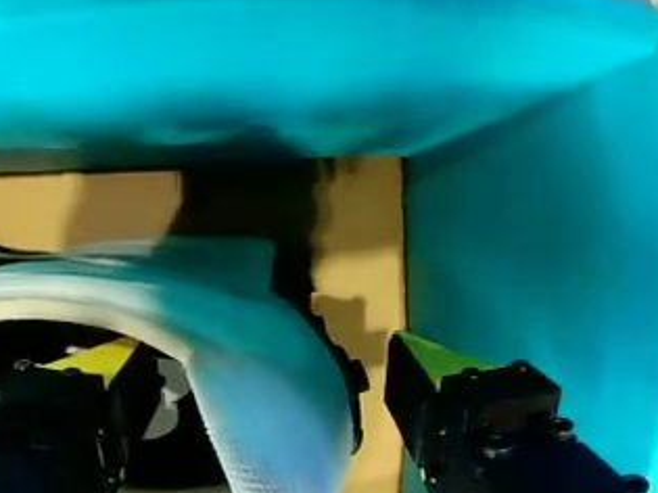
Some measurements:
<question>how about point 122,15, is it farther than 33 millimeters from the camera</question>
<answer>Yes.</answer>
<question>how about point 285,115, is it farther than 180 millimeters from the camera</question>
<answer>No.</answer>
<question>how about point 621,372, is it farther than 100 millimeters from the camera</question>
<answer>No.</answer>
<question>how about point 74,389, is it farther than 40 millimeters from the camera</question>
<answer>Yes.</answer>
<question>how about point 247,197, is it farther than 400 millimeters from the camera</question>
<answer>No.</answer>
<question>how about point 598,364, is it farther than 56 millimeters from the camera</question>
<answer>Yes.</answer>
